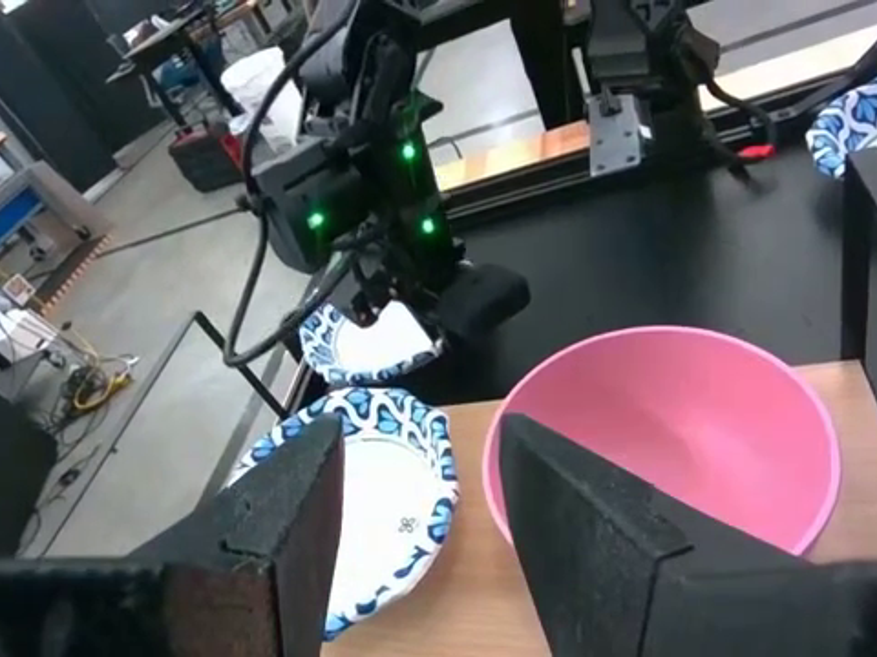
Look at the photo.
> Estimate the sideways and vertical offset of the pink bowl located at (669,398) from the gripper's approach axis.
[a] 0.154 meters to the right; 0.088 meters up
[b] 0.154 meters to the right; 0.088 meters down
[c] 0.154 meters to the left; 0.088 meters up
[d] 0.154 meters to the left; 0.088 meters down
b
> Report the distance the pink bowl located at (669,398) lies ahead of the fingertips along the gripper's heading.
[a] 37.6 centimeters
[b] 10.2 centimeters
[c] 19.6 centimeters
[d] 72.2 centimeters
c
